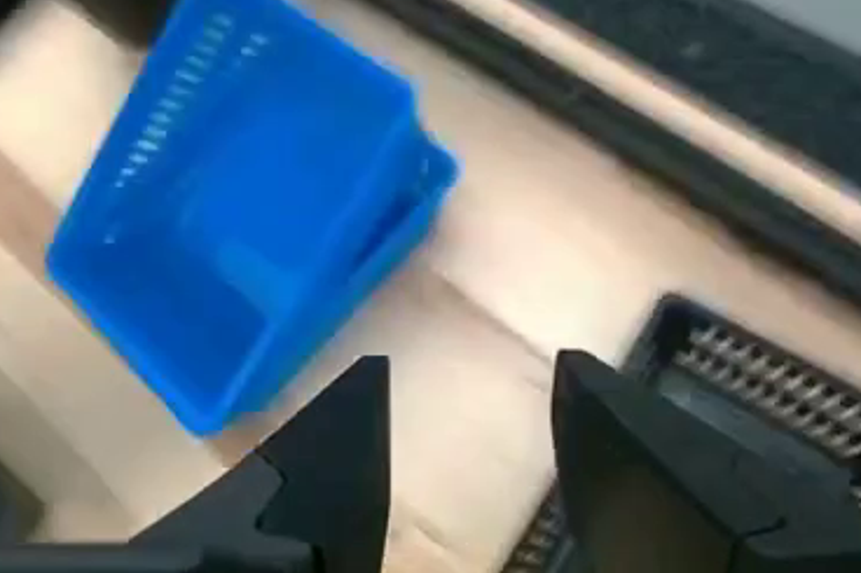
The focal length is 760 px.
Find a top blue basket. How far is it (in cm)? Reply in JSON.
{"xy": [263, 190], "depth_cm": 37.4}
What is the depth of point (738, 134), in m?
0.348
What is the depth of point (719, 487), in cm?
6.7
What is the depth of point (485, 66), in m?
0.385
